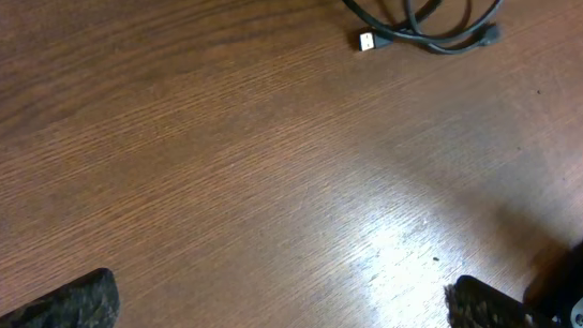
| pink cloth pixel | not in this picture |
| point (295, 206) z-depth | 9.6 inches |
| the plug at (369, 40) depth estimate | 10.4 inches |
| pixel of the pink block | no pink block in this image |
